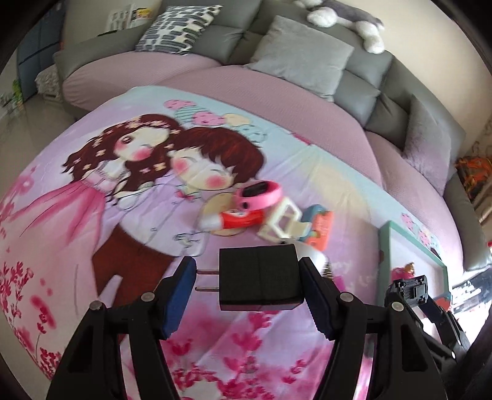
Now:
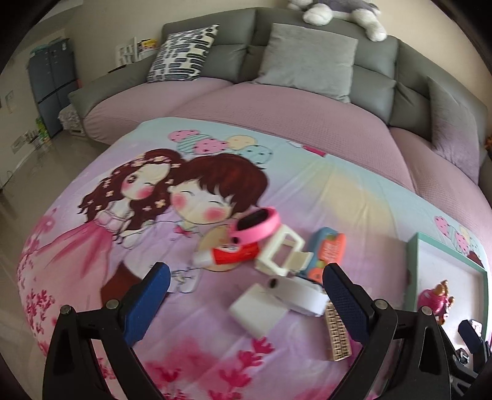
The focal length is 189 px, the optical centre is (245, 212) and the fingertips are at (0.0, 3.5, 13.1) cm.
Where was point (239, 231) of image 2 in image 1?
[248, 198]
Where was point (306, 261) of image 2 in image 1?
[305, 229]
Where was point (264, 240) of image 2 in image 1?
[269, 208]
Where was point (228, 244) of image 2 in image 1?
[236, 209]
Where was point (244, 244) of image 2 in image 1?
[252, 210]
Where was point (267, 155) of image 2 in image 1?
[262, 136]
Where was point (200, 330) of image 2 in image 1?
[211, 295]
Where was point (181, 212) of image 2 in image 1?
[183, 176]
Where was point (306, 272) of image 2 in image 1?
[304, 239]
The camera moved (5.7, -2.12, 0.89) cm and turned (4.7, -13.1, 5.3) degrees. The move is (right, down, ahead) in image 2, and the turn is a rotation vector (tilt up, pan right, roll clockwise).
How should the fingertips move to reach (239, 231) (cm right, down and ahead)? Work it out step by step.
In image 1: (248, 198)
Lens distortion: small
Without the rotation = (248, 198) rotated by (-4.7, 13.1, -5.3) degrees = (291, 211)
Shift in x = 291 − 239 = 52 px
Pixels from centre = 291 − 245 = 46 px
Depth = (focal length × move right − pixels from centre × move ahead) ÷ shift = (189 × 5.7 − 46 × 0.89) ÷ 52 = (1077.3 − 40.94) ÷ 52 = 1036.36 ÷ 52 = 19.9 cm
Right of the camera = (x − centre x) × depth ÷ focal length = (239 − 245) × 19.9 ÷ 189 = -0.6 cm
Down from the camera = (y − centre y) × depth ÷ focal length = (231 − 212) × 19.9 ÷ 189 = 2.0 cm
From the fingertips = (right, down, depth) − fingertips = (-0.6, 2.0, 19.9) − (0.0, 3.5, 13.1) = (-0.6, -1.5, 6.8) cm
Would the fingertips close on that exact spot? no
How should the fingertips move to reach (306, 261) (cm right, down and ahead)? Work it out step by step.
In image 1: (305, 229)
Lens distortion: small
Without the rotation = (305, 229) rotated by (-4.7, 13.1, -5.3) degrees = (361, 239)
Shift in x = 361 − 306 = 55 px
Pixels from centre = 361 − 245 = 116 px
Depth = (focal length × move right − pixels from centre × move ahead) ÷ shift = (189 × 5.7 − 116 × 0.89) ÷ 55 = (1077.3 − 103.24) ÷ 55 = 974.06 ÷ 55 = 17.7 cm
Right of the camera ≈ 6.1 cm
Down from the camera ≈ 5.0 cm
From the fingertips = (right, down, depth) − fingertips = (6.1, 5.0, 17.7) − (0.0, 3.5, 13.1) = (6.1, 1.5, 4.6) cm
Would the fingertips close on that exact spot? no
